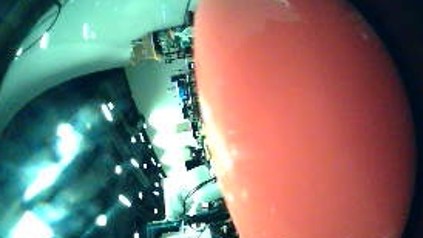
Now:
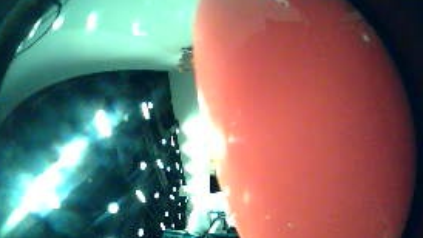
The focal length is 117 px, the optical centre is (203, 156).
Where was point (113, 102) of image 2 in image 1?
[73, 113]
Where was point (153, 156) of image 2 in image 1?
[125, 156]
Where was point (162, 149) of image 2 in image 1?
[133, 147]
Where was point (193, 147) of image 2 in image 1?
[163, 137]
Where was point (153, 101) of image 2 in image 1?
[115, 100]
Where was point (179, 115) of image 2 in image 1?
[143, 109]
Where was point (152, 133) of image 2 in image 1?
[118, 133]
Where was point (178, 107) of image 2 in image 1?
[140, 102]
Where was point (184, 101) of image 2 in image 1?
[145, 95]
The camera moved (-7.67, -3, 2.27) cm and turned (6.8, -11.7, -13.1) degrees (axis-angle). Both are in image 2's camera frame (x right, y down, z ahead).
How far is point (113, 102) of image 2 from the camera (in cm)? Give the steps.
Match in image 1: (73, 113)
Lens distortion: too large to triangulate
Depth by eye ~ 236.4 cm
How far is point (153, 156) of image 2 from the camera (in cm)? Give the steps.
Match in image 1: (125, 156)
Lens distortion: too large to triangulate
Depth by eye ~ 413.5 cm
